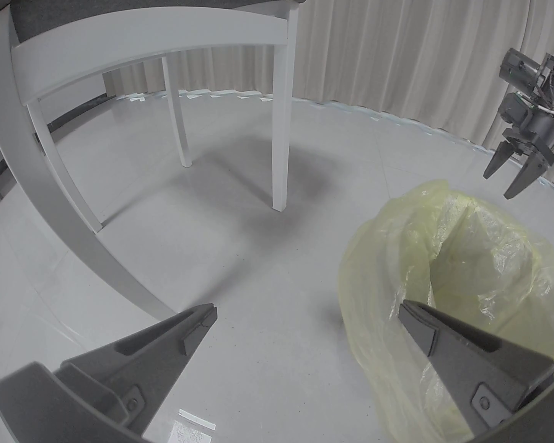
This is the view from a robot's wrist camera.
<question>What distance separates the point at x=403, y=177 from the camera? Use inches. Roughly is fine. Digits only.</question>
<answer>24</answer>
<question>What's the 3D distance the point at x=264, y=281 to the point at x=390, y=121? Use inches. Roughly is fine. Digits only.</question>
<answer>49</answer>
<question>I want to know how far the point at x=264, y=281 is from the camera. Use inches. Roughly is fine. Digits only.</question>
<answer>15</answer>
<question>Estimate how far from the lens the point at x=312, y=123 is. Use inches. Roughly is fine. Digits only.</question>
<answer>36</answer>
